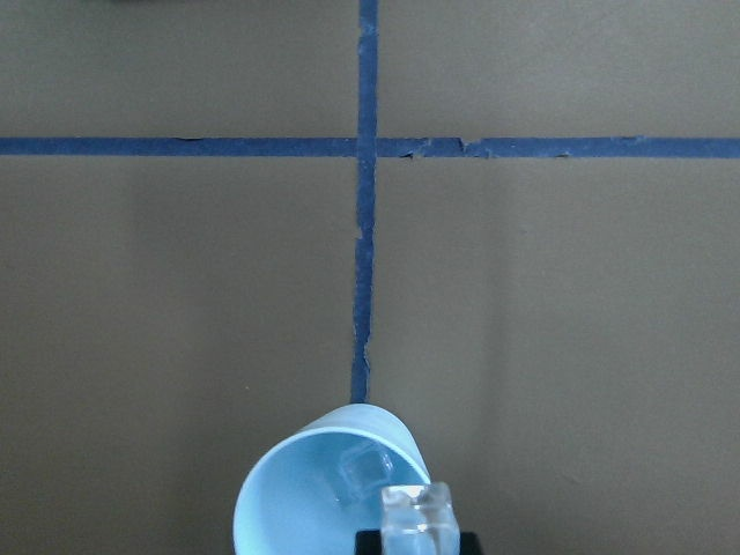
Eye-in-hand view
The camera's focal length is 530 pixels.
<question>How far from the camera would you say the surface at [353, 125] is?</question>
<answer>about 10.9 in</answer>
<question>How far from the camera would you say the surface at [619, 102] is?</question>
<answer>about 10.3 in</answer>
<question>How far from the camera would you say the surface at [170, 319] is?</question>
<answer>about 11.3 in</answer>
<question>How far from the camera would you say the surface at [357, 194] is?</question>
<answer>about 10.9 in</answer>
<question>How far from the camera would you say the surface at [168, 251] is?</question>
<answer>about 11.3 in</answer>
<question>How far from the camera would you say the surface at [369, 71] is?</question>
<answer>about 10.8 in</answer>
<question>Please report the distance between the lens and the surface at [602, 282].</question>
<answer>about 10.4 in</answer>
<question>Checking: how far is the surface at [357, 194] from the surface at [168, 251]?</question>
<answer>about 4.2 in</answer>
